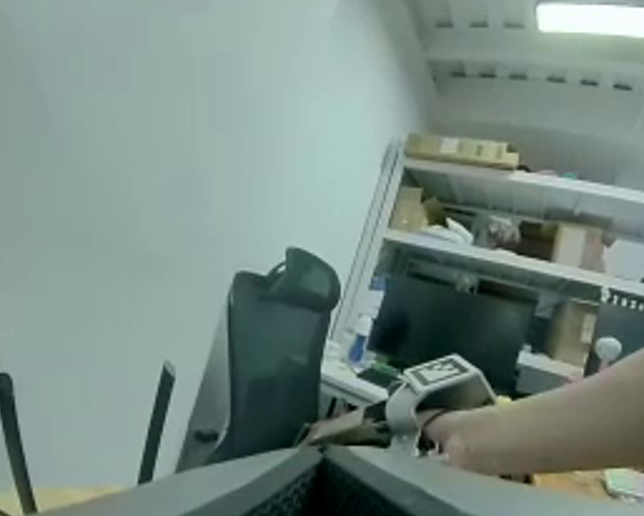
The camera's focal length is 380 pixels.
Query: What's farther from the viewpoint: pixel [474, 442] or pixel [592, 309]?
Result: pixel [592, 309]
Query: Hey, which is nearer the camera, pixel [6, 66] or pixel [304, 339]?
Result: pixel [6, 66]
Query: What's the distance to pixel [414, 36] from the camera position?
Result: around 6.9 feet
